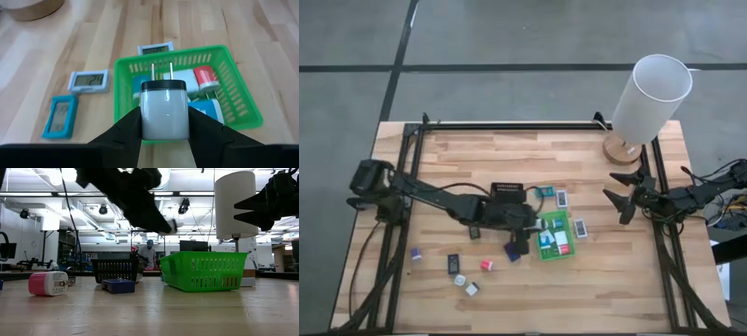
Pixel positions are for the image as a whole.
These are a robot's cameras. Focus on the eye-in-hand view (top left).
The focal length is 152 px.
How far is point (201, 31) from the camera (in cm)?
29.2
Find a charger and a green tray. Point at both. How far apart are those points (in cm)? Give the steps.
Charger: pixel (164, 110), depth: about 8.5 cm
Green tray: pixel (243, 108), depth: about 16.7 cm
Gap across the image: about 9.6 cm
Depth gap = 16.7 - 8.5 = 8.2 cm
Straight-line distance = sqrt(gap across the image^2 + depth gap^2) = sqrt(9.6^2 + 8.2^2) = 12.6 cm
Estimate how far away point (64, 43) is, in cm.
30.2
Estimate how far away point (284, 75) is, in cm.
23.2
